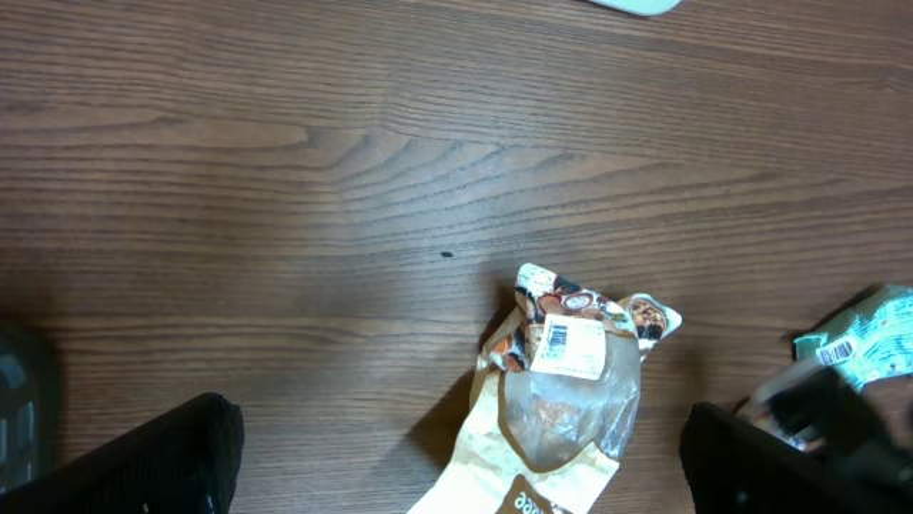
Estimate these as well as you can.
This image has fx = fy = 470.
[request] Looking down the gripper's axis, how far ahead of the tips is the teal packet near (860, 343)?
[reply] 23.8 centimetres.
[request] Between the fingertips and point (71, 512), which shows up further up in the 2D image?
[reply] The fingertips.
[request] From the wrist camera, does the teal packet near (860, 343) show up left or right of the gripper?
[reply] Right.
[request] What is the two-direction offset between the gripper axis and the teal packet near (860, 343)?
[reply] 33.1 centimetres to the right, 15.6 centimetres down.
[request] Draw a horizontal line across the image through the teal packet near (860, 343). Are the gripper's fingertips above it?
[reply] No.
